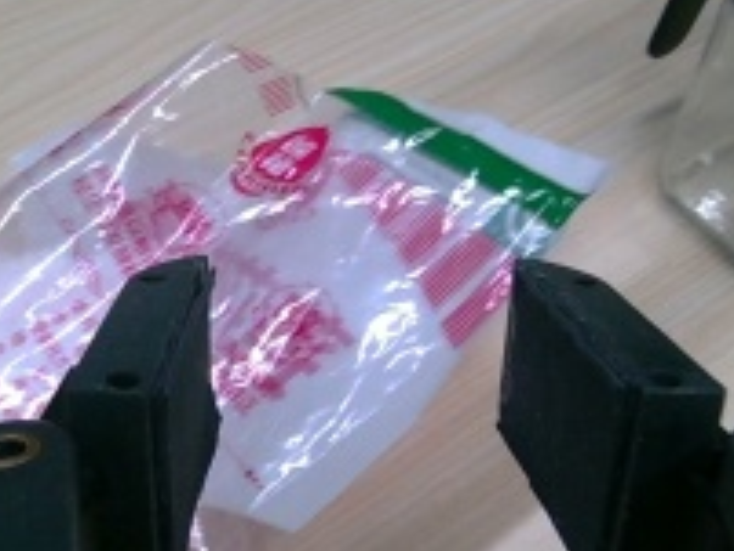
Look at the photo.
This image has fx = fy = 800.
1. Is it point (494, 366) or point (224, 476) that's closer to the camera?
point (224, 476)
2. What is the distance between the camera and point (724, 78)? I need it in centimetres. Number only.
22
3. Looking at this photo, what's the depth of point (644, 454)? I need it in centimetres. Number only.
8
4. In this picture, how far from the camera is point (228, 103)? I need it in centimetres. Number only.
21
